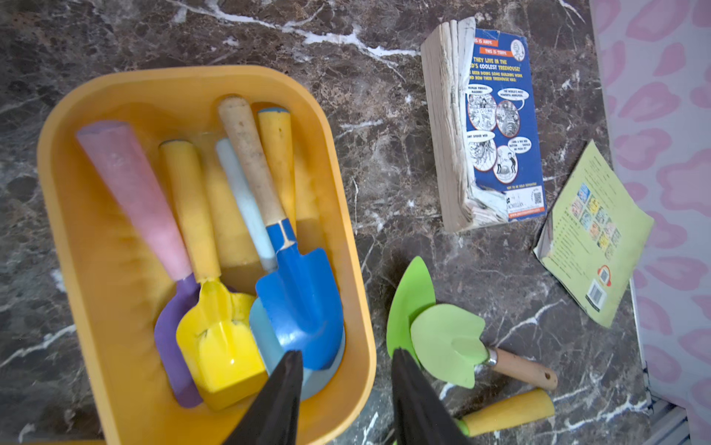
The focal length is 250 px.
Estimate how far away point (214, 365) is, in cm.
18.8
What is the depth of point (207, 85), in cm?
16.6
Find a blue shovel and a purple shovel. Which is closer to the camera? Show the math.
Blue shovel: at (300, 295), depth ≈ 19.5 cm
Purple shovel: at (109, 142), depth ≈ 14.1 cm
Comparison: 14.1 < 19.5
Closer to the camera: purple shovel
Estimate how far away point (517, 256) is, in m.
0.315
